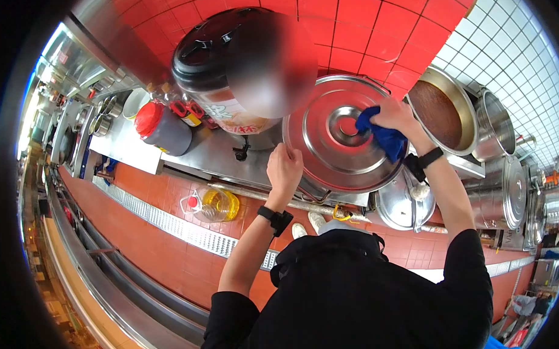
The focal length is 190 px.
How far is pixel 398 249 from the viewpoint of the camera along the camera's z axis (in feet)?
4.392

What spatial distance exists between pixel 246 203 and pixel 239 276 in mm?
1324

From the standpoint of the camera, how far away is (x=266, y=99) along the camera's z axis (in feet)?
1.337

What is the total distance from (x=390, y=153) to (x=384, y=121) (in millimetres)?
102

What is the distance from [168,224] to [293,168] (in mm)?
1783

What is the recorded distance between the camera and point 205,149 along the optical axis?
0.854 meters

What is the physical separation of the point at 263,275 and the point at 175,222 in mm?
1454

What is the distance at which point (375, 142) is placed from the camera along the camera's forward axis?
45.6 centimetres

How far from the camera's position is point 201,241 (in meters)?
1.577

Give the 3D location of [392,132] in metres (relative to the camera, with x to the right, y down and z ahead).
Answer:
(0.265, -0.103, 0.377)

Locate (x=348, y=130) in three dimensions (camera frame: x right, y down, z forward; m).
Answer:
(0.187, -0.123, 0.474)

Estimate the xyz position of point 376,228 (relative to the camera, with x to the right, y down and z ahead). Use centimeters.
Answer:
(84.3, 47.4, 143.1)

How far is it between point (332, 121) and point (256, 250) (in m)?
0.383

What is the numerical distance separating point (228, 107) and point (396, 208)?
79.4cm

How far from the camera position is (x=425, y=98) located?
645 millimetres

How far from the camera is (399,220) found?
71.5 centimetres

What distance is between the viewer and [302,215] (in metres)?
1.472

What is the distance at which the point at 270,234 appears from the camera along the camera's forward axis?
0.409 meters
